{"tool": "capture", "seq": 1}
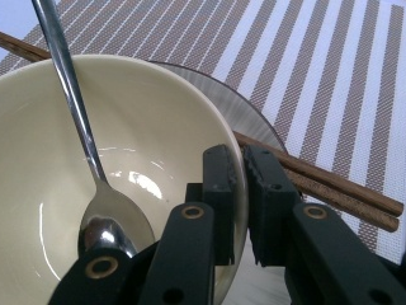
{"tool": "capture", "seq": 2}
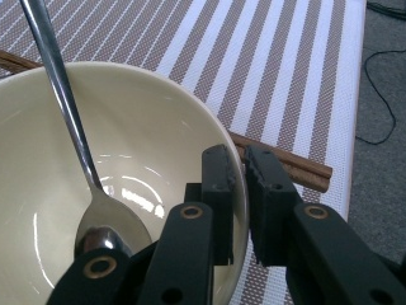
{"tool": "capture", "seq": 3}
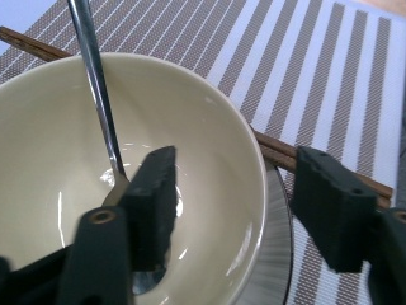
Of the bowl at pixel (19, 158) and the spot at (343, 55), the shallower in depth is the bowl at pixel (19, 158).
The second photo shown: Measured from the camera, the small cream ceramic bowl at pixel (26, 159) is 0.120 meters away.
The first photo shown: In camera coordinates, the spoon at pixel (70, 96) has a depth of 0.098 meters.
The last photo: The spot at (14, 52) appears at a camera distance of 0.216 meters.
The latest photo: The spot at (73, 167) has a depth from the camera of 0.161 meters.
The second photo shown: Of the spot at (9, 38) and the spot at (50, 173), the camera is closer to the spot at (50, 173).
